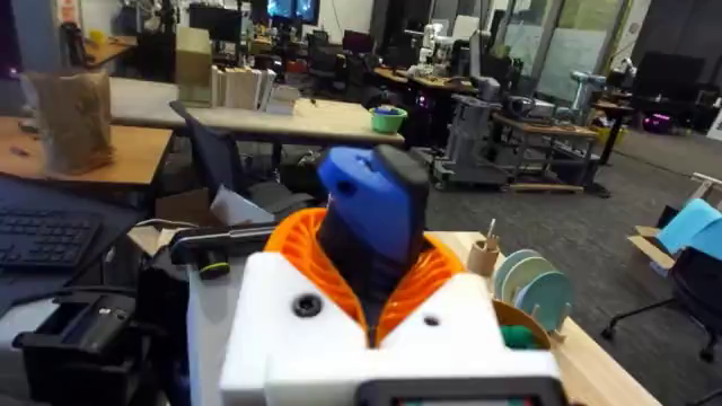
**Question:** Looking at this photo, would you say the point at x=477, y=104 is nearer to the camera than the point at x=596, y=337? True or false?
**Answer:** False.

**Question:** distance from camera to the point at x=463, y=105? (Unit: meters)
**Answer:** 4.4

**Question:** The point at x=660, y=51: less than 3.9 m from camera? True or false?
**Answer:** False.

